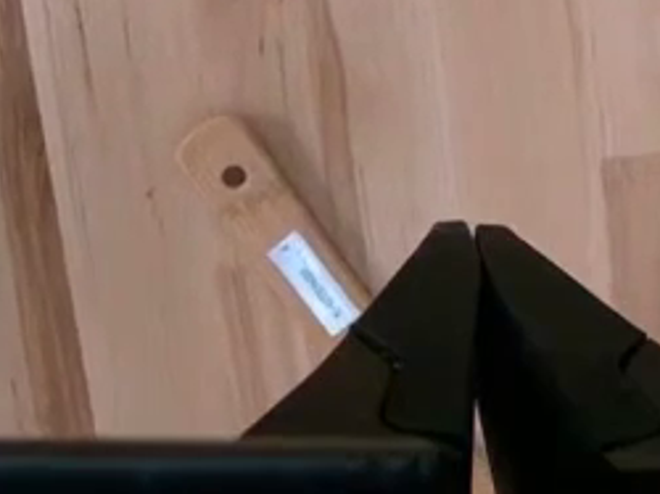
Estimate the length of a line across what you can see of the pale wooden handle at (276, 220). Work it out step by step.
True size ≈ 2.5 cm
Edges: (240, 247), (302, 201)
Apparent size = sqrt((302 - 240)^2 + (247 - 201)^2) = 77 px
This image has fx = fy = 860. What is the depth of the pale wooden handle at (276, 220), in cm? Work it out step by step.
Distance = focal length * true size / apparent size = 860 * 2.5 / 77 = 27.9 cm
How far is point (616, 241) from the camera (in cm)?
29.9
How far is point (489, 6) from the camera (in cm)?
28.7
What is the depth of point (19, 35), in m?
0.274
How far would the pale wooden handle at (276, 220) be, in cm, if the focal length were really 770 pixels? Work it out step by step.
Distance = focal length * true size / apparent size = 770 * 2.5 / 77 = 25.0 cm
